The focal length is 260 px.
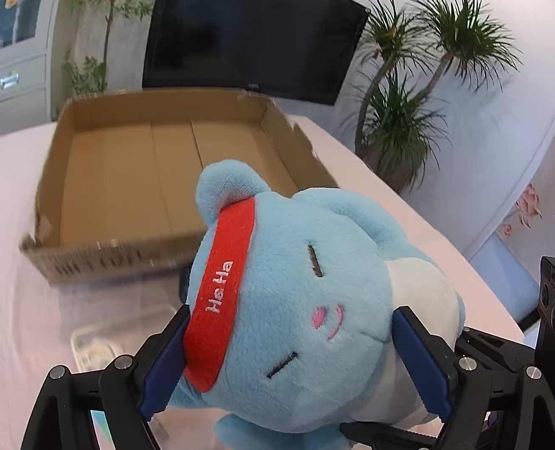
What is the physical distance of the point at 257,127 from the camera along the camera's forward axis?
63.1 cm

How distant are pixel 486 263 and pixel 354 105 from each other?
1499mm

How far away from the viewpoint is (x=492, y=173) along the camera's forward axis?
51.75 inches

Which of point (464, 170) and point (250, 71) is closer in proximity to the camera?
point (250, 71)

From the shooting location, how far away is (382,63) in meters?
1.366

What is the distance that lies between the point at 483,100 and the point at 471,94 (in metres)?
0.094

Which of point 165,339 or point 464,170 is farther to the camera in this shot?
point 464,170

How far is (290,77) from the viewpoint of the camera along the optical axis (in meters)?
1.354

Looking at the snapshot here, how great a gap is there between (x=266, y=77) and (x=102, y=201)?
1241 millimetres

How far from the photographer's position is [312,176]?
0.499 meters

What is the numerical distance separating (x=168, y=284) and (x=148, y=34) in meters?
1.164

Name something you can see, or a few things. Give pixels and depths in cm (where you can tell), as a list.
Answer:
- blue plush toy (292, 310)
- cardboard box (155, 170): 45.7 cm

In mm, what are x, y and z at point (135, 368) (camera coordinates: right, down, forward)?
(-49, 48, 69)

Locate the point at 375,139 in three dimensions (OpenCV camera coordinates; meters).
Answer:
(0.624, -0.560, 1.536)

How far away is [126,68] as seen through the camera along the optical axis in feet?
3.363

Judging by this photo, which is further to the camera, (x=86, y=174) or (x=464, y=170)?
(x=464, y=170)

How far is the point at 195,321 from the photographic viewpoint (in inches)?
3.80

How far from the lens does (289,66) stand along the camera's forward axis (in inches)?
51.12
